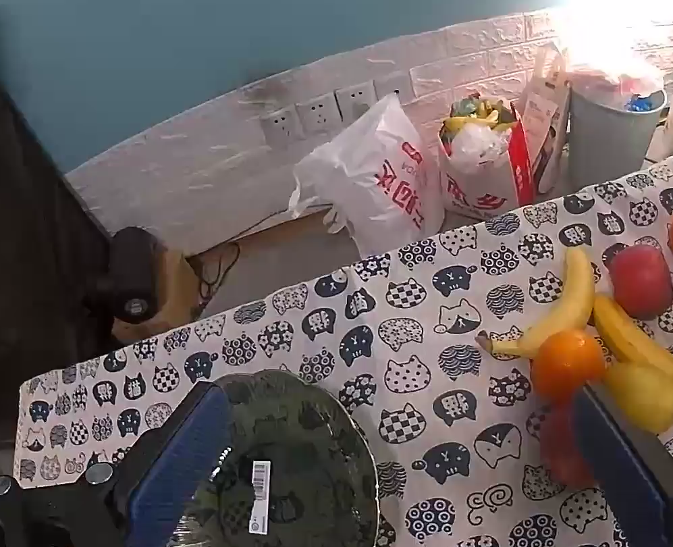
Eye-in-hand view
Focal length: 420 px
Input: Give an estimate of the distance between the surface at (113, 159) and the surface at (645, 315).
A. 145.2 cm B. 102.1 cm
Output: B
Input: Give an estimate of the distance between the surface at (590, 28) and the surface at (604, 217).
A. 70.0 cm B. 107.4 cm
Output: A
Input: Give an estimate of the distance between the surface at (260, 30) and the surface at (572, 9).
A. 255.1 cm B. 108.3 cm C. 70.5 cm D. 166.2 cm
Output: C
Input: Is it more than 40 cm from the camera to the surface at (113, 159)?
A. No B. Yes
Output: B
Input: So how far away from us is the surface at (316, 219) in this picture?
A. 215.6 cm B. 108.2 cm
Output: B
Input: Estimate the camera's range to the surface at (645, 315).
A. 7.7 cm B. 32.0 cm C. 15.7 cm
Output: B
